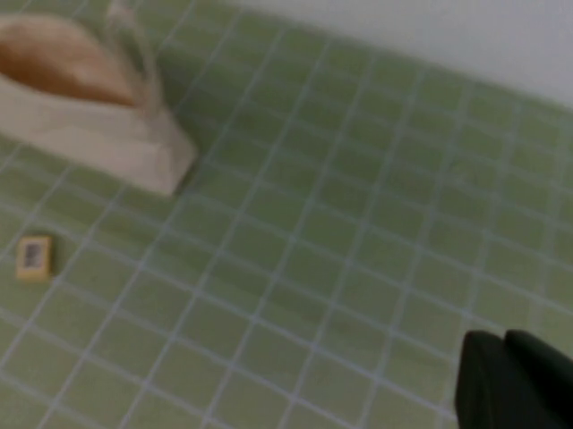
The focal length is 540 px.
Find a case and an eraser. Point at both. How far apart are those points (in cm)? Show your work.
Case: at (90, 134), depth ~ 41.6 cm
Eraser: at (35, 257), depth ~ 41.2 cm
Offset in the image plane ~ 10.3 cm
Depth offset = 41.6 - 41.2 = 0.4 cm
Total distance = sqrt(offset in the image plane**2 + depth offset**2) = sqrt(10.3**2 + 0.4**2) = 10.3 cm
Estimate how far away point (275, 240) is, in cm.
43.7
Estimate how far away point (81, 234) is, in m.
0.42
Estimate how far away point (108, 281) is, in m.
0.41
